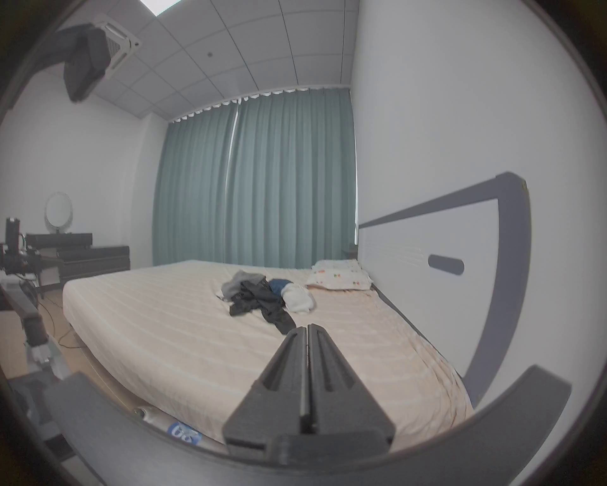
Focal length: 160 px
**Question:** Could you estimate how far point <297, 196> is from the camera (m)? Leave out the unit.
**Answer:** 1.950

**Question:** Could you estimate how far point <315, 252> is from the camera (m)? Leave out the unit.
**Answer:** 1.967

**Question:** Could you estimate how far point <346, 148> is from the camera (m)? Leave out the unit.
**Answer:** 1.843

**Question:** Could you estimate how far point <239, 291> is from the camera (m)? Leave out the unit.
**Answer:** 0.779

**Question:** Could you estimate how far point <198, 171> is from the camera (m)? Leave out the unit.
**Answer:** 2.119

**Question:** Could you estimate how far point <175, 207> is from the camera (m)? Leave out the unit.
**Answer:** 2.205

